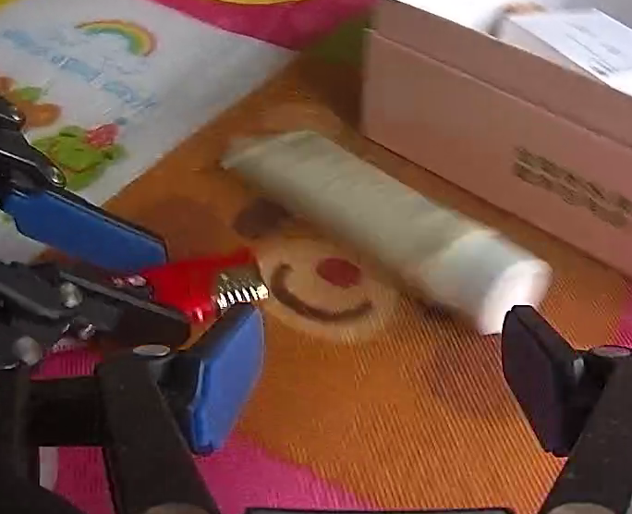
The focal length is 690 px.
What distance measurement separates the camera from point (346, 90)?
33.0 centimetres

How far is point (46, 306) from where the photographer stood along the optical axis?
166 millimetres

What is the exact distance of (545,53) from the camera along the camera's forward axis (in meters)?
0.274

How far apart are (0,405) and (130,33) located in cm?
32.8

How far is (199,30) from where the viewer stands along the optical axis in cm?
37.3

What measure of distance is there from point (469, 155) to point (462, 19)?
8.7 cm

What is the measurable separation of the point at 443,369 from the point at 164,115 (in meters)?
0.180

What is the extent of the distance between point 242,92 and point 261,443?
18.9cm

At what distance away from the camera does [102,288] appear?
0.187 m

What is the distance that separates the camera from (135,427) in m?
0.074

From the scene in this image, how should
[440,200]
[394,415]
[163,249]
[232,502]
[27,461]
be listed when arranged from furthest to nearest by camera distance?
[440,200] → [163,249] → [394,415] → [232,502] → [27,461]

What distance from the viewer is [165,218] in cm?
26.2

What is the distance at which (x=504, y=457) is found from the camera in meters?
0.188

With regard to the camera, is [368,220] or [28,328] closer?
[28,328]

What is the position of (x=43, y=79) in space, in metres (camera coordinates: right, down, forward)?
(-0.142, -0.086, 0.328)

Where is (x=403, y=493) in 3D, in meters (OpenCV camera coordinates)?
(0.023, 0.065, 0.181)

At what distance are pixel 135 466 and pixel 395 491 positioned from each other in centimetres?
12.8

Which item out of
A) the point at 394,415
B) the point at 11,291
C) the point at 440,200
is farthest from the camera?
the point at 440,200

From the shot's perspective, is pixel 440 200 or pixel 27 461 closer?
pixel 27 461

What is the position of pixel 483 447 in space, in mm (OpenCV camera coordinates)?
(47, 56, 191)

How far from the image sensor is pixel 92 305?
7.25 inches

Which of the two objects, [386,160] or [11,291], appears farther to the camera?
[386,160]

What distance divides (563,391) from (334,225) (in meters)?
0.153
